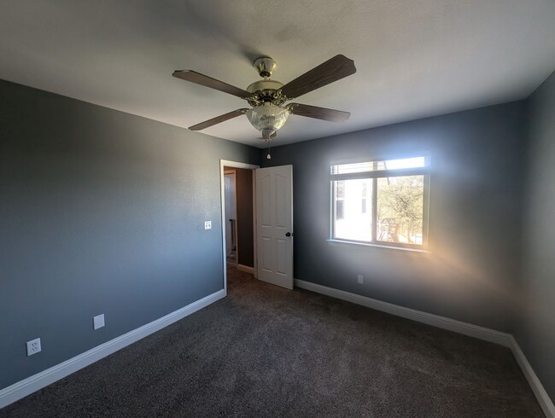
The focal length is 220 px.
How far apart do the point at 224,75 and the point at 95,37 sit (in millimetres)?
732

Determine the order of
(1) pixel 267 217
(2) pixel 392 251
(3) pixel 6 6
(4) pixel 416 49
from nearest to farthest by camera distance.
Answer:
(3) pixel 6 6, (4) pixel 416 49, (2) pixel 392 251, (1) pixel 267 217

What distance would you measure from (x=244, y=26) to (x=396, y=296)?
3166mm

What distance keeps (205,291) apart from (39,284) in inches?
67.7

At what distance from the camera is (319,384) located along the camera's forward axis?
1.82m

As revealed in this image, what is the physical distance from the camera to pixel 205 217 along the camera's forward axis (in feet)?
10.4

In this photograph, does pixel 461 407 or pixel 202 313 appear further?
pixel 202 313

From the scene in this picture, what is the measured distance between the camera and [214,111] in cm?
228

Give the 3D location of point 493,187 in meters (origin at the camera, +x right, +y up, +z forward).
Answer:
(2.20, 0.22, 2.25)

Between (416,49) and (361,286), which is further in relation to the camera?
(361,286)

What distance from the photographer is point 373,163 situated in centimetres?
296

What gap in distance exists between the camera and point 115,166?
2.25m

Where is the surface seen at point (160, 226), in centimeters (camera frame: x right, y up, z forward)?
(-140, -21, 265)

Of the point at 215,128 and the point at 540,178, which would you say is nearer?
the point at 540,178

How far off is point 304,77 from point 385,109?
156cm

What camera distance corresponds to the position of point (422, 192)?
2.64 meters

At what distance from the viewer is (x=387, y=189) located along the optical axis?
9.49 feet

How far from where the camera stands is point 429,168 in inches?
100

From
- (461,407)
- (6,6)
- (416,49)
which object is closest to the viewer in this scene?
(6,6)

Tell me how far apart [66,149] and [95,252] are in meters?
0.97

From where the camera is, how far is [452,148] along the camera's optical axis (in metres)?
2.42

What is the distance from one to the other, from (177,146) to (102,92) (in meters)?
0.95

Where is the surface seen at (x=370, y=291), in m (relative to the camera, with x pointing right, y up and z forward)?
(1.28, -1.13, 3.04)
